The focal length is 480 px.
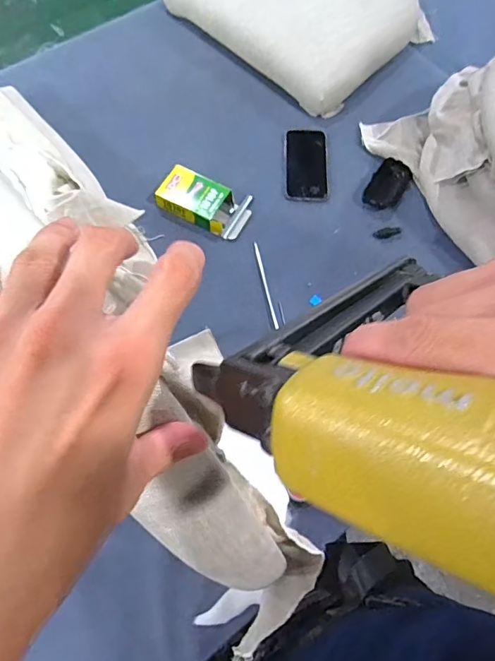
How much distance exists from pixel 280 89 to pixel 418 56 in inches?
13.71

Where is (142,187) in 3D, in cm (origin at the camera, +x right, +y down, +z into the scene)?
(-19.1, -26.1, 87.0)

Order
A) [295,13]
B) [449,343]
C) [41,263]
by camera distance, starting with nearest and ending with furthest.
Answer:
[449,343] → [41,263] → [295,13]

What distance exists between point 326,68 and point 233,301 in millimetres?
498

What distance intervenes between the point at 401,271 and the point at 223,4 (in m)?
0.923

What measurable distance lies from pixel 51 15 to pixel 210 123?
1.791 metres

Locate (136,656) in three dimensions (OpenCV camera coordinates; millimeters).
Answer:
(-137, 401, 586)

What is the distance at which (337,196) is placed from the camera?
86.5 centimetres

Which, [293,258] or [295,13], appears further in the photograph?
[295,13]

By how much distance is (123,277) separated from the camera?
2.495 feet

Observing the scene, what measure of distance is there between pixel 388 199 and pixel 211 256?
338mm

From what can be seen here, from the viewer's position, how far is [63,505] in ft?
0.465

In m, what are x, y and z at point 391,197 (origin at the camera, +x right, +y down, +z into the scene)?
(0.261, -0.240, 0.862)

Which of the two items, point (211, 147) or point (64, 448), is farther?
point (211, 147)

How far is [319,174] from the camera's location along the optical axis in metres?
0.880

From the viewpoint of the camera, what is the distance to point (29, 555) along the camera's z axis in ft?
0.432

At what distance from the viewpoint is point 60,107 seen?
0.912 meters

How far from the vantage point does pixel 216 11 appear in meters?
0.969

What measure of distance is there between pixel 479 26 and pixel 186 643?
147.6cm

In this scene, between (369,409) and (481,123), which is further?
(481,123)

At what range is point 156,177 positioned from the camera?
2.886 feet

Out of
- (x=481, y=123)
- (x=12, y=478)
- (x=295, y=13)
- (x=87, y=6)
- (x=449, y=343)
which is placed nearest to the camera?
(x=12, y=478)

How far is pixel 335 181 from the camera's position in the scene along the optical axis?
0.876 m
